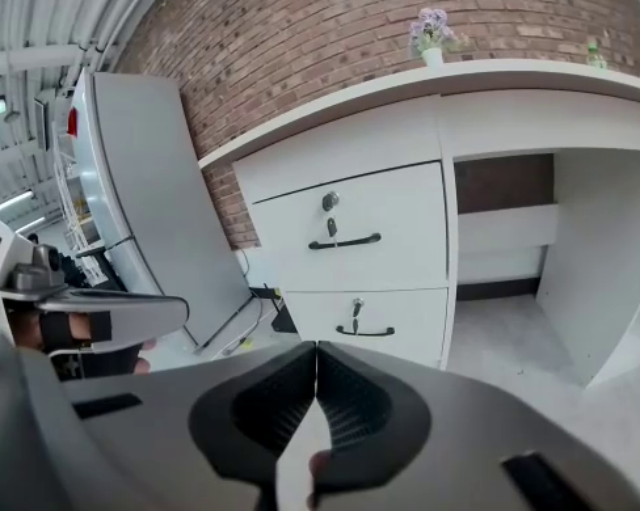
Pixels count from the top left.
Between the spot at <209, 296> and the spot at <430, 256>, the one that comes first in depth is the spot at <430, 256>.
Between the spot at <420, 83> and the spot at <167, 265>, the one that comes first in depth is the spot at <420, 83>.
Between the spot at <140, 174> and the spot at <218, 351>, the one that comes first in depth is the spot at <140, 174>.
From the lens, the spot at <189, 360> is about 885 millimeters away.
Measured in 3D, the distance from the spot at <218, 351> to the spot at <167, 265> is 505 millimeters.
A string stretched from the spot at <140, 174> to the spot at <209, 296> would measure 711 millimeters.
